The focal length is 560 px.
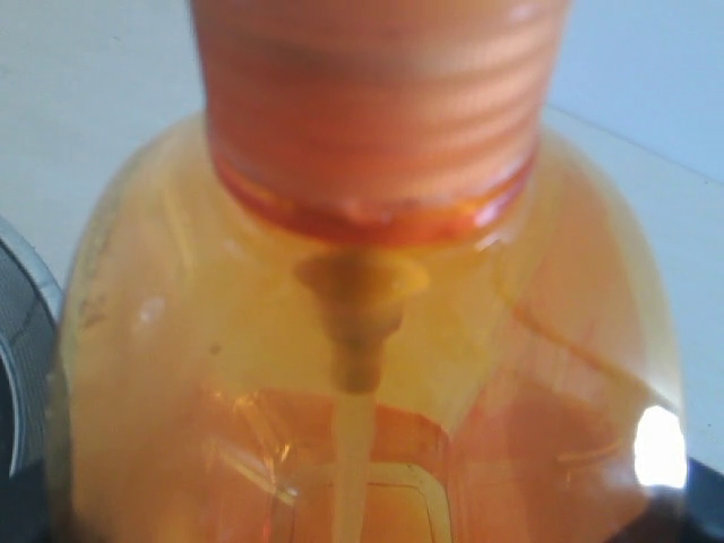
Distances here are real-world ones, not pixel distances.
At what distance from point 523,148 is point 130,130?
31.8 centimetres

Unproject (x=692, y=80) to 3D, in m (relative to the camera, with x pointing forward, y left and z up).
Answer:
(0.481, -0.284, 0.143)

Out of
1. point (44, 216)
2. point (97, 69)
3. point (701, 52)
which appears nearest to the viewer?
point (44, 216)

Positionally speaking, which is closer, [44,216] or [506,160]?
[44,216]

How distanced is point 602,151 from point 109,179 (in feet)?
1.45

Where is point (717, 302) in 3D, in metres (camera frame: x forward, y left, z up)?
(0.472, -0.299, -0.046)

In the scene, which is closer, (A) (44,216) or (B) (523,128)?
(A) (44,216)

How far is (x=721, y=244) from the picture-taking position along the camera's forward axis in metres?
0.53

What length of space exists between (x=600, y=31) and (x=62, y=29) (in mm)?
402

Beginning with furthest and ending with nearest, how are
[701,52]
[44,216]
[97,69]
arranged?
[701,52] > [97,69] > [44,216]

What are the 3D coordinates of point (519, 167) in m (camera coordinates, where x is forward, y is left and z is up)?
(0.477, -0.136, 0.068)

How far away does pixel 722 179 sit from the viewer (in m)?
0.56

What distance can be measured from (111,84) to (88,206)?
0.10m

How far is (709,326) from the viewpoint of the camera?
450mm

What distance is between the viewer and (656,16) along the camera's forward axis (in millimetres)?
445

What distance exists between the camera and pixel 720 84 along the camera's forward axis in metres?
0.48

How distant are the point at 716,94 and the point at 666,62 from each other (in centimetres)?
5.7

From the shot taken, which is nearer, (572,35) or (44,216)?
(44,216)

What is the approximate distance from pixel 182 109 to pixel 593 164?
37.0 centimetres

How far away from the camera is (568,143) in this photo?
0.54 metres

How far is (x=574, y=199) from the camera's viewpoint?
468mm

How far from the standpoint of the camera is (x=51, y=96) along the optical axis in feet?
1.06

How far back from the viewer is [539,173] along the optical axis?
47.9cm
